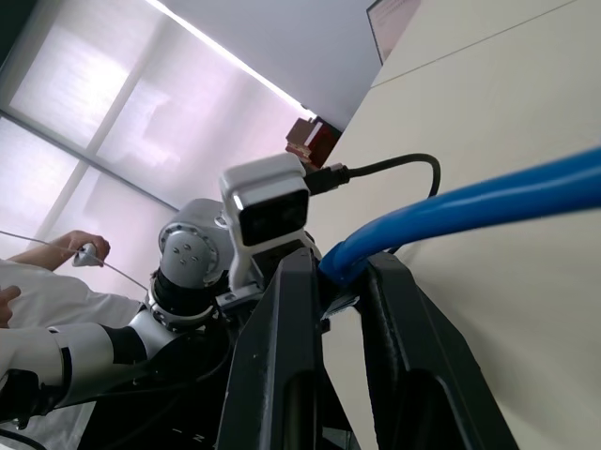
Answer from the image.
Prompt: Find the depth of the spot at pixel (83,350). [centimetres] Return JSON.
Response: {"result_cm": 30.1}

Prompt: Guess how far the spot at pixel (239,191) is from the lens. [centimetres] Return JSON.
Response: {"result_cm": 17.7}

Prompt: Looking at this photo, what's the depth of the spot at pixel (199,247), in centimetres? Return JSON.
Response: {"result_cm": 27.1}

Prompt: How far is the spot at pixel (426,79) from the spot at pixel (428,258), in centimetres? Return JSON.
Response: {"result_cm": 30.7}

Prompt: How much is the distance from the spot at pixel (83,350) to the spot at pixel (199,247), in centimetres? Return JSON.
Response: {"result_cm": 14.0}

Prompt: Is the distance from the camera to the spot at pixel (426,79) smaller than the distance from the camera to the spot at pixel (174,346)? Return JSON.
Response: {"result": false}

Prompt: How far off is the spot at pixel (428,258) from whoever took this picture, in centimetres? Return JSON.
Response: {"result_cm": 30.3}

